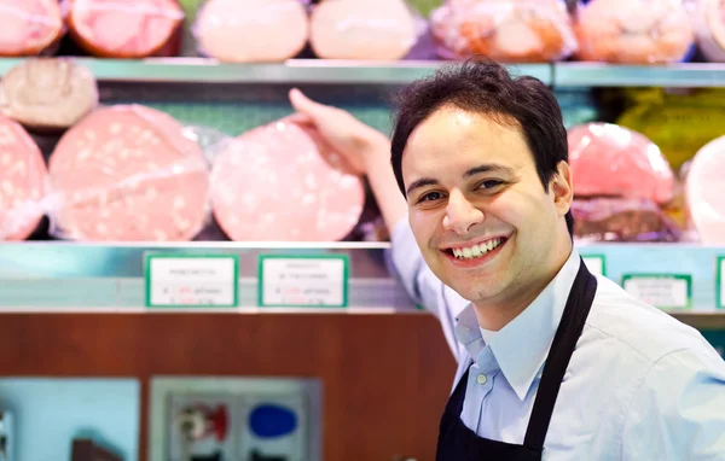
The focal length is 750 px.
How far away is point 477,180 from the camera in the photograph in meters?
0.95

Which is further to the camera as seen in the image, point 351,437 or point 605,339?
point 351,437

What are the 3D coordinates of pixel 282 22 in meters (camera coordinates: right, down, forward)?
(-0.16, -0.42, 1.50)

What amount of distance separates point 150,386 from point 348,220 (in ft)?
1.83

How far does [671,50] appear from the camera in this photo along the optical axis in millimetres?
1535

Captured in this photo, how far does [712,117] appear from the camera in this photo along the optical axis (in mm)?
1703

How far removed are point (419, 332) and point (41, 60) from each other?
0.95 meters

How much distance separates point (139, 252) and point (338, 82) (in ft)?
1.74

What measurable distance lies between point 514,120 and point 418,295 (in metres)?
0.58

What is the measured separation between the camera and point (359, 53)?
1.53 m

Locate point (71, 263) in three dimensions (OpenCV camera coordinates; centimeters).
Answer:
(-55, 6, 140)

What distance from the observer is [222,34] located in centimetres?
149

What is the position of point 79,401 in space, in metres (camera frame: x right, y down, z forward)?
(-0.65, 0.39, 1.70)

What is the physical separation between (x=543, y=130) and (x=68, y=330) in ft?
3.56

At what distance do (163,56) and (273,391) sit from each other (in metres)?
0.78

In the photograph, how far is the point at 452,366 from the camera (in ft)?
5.29

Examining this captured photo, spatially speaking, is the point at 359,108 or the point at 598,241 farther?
the point at 359,108

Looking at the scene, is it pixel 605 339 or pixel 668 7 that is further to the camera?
pixel 668 7

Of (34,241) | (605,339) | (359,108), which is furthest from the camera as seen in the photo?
(359,108)

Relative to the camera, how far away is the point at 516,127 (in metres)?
0.97

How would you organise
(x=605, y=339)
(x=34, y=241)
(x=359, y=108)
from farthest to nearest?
(x=359, y=108)
(x=34, y=241)
(x=605, y=339)

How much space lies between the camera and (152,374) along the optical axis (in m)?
1.58

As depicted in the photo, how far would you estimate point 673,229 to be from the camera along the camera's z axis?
1.51m
